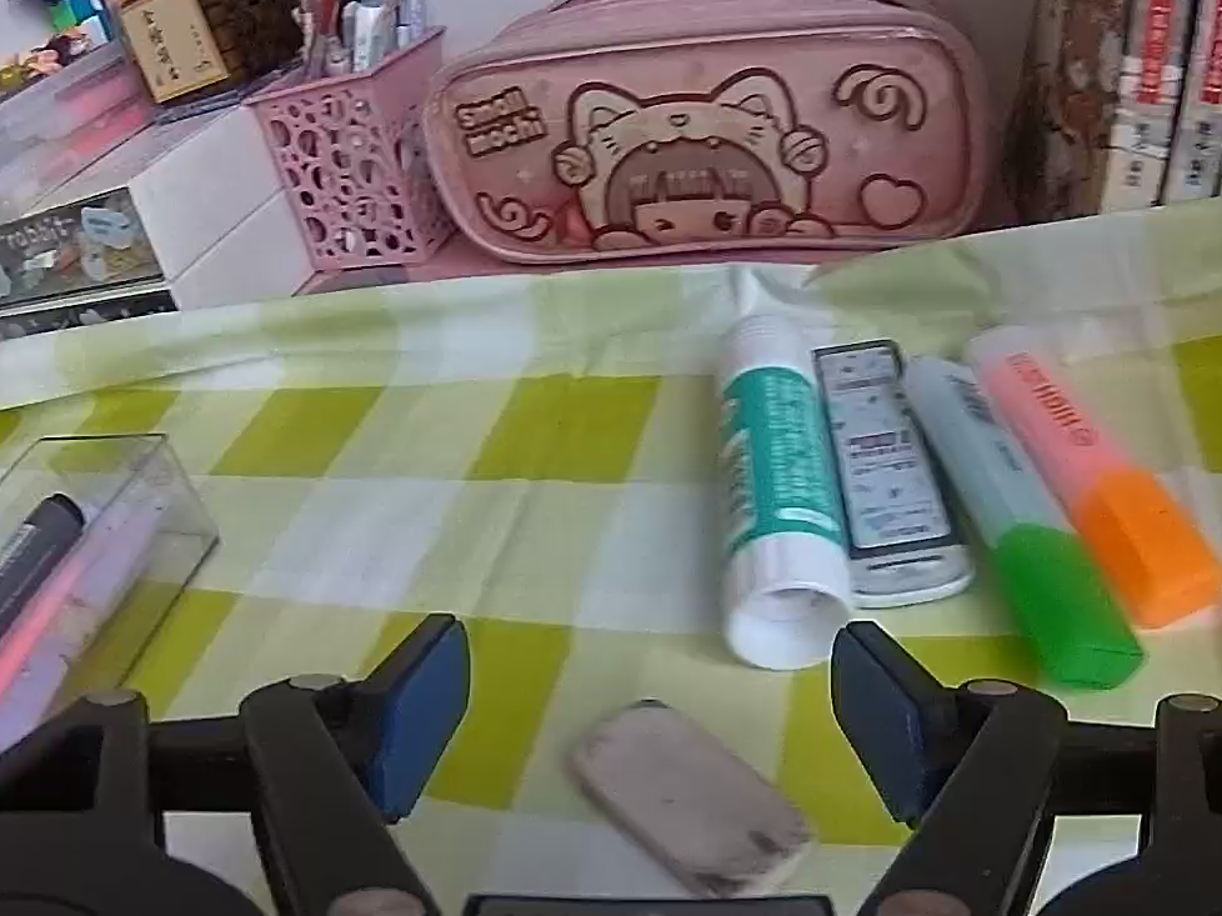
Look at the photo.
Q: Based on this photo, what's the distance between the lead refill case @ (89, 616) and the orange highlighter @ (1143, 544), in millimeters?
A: 301
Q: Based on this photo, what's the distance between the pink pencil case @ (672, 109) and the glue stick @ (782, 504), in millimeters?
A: 186
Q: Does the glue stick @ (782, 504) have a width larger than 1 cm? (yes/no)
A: yes
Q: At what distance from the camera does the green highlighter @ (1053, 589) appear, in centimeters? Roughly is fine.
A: 19
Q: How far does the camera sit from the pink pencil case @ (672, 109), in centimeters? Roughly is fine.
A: 34
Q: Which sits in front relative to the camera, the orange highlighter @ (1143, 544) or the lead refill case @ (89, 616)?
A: orange highlighter
